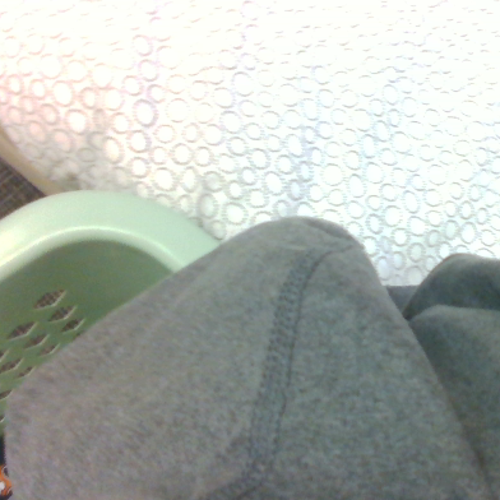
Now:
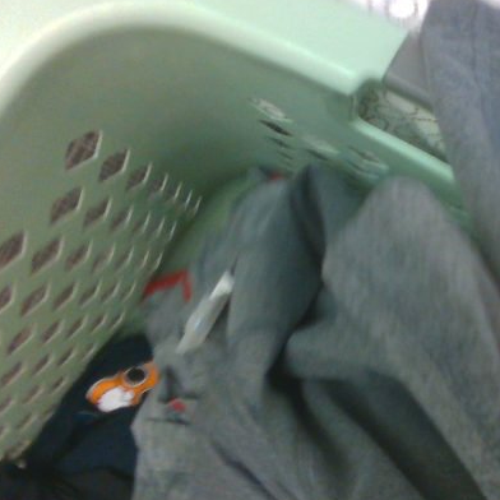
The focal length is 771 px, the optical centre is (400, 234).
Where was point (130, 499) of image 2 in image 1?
out of view
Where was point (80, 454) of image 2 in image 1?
out of view
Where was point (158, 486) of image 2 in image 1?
out of view
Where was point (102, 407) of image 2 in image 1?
out of view
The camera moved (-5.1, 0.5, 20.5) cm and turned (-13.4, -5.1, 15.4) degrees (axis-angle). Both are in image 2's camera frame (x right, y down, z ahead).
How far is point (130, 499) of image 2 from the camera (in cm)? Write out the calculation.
Same point in image 1: out of view, so can't triangulate
Depth by eye ~ 64.9 cm
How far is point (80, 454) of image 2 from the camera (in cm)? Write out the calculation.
Same point in image 1: out of view, so can't triangulate
Depth by eye ~ 65.3 cm
